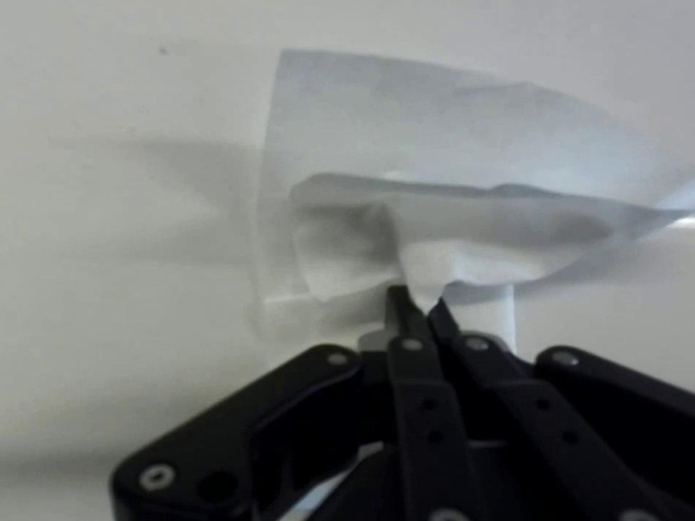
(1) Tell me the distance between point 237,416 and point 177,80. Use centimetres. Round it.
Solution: 9
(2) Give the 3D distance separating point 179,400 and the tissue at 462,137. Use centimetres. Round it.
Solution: 12
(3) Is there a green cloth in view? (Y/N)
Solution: N
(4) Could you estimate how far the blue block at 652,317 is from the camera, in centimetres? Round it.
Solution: No blue block in view
